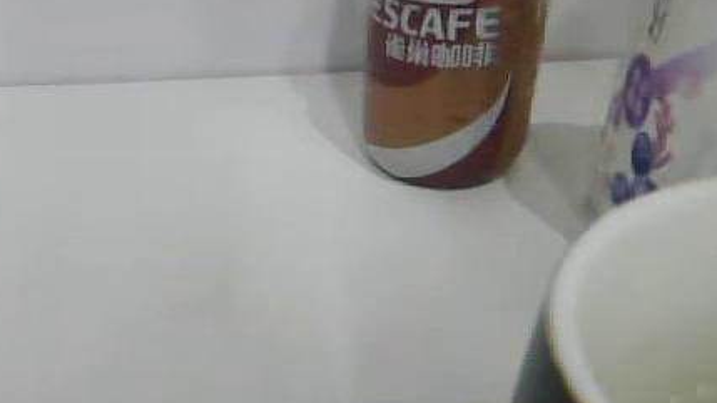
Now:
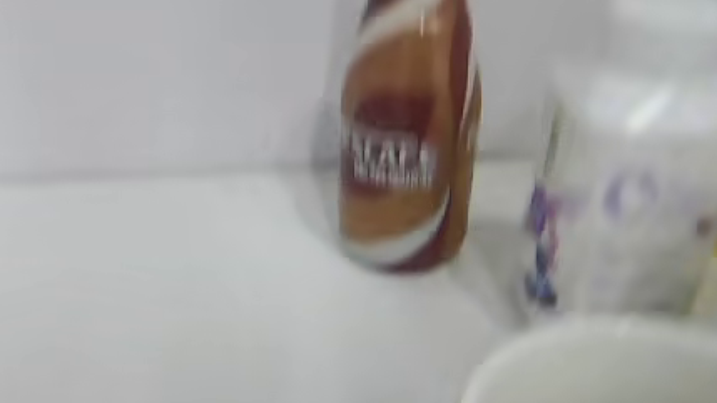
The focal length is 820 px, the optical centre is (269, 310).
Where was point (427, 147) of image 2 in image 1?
[485, 11]
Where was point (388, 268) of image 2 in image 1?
[427, 182]
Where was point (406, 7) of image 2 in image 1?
out of view
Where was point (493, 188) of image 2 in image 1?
[556, 90]
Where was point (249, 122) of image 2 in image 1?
[253, 11]
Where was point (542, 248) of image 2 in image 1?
[644, 138]
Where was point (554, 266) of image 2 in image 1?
[663, 160]
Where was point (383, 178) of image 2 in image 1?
[425, 54]
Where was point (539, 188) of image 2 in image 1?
[639, 60]
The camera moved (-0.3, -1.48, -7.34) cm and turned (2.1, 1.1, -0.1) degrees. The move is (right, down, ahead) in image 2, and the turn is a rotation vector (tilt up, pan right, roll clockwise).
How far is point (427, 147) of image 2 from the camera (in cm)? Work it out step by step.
Same point in image 1: (485, 11)
Lens distortion: small
Without the rotation = (485, 11) rotated by (-2.1, -1.1, 0.1) degrees = (466, 46)
Shift in y = 46 - 147 = -101 px
Pixels from centre = 46 - 310 = -264 px
Depth = (focal length * move down - pixels from centre * move ahead) / shift = (820 * (-1.48) - (-264) * (-7.34)) / (-101) = (-1213.6 - 1937.76) / (-101) = -3151.36 / (-101) = 31.2 cm
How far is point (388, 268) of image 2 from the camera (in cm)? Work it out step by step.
Same point in image 1: (427, 182)
Lens distortion: small
Without the rotation = (427, 182) rotated by (-2.1, -1.1, 0.1) degrees = (410, 213)
Shift in y = 213 - 268 = -55 px
Pixels from centre = 213 - 310 = -97 px
Depth = (focal length * move down - pixels from centre * move ahead) / shift = (820 * (-1.48) - (-97) * (-7.34)) / (-55) = (-1213.6 - 711.98) / (-55) = -1925.58 / (-55) = 35.0 cm
